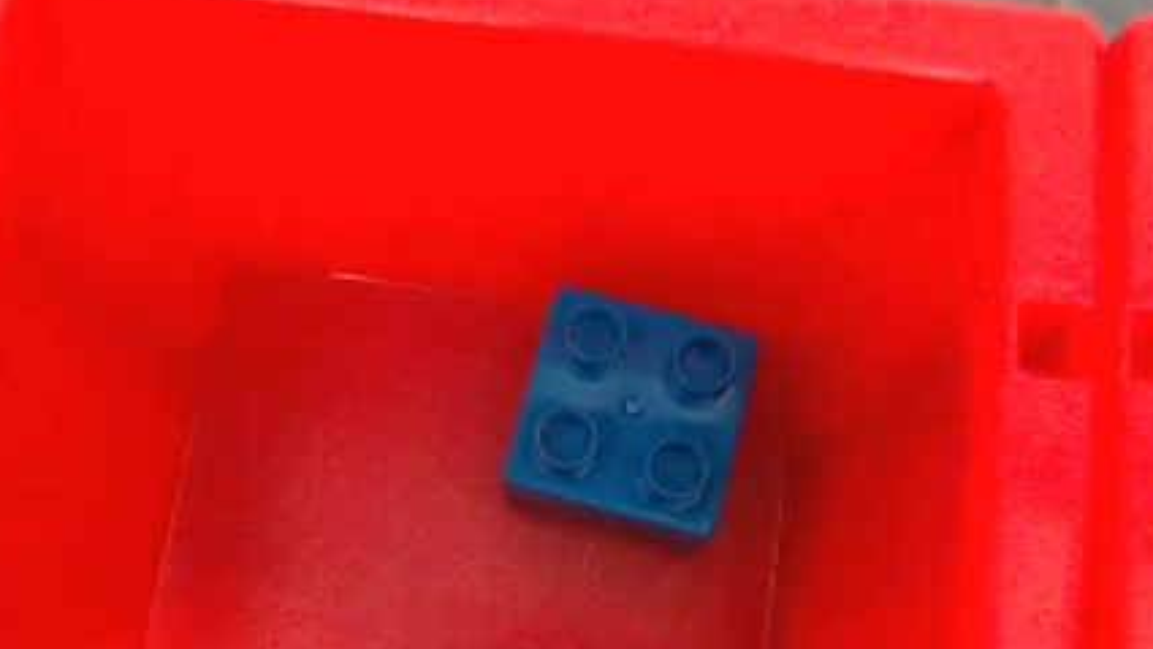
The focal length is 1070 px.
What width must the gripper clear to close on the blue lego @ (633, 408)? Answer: roughly 0.031 m
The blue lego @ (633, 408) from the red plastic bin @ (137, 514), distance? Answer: roughly 0.074 m
